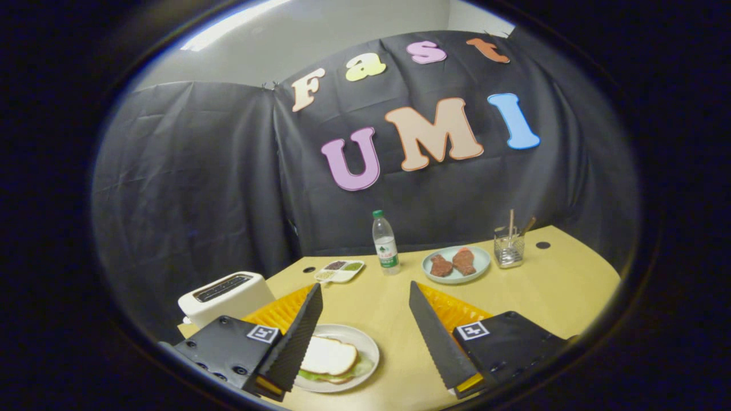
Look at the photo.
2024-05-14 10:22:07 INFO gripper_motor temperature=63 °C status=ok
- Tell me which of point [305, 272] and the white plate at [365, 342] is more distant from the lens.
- point [305, 272]
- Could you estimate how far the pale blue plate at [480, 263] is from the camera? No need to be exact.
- 48 centimetres
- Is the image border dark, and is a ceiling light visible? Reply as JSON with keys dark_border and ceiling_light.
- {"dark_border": true, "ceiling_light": true}
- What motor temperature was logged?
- 63 °C
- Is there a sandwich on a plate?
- Yes, there is.
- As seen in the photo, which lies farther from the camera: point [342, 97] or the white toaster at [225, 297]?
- point [342, 97]
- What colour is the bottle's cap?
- Green
